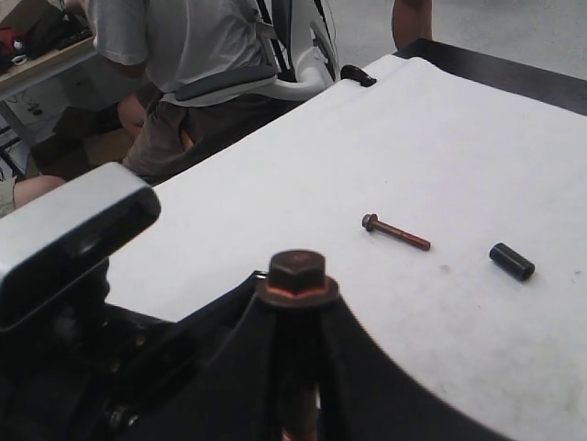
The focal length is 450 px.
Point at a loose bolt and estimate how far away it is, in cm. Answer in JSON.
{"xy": [393, 232], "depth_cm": 45.8}
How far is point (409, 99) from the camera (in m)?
0.648
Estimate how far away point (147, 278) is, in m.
0.531
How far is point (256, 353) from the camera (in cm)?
8.6
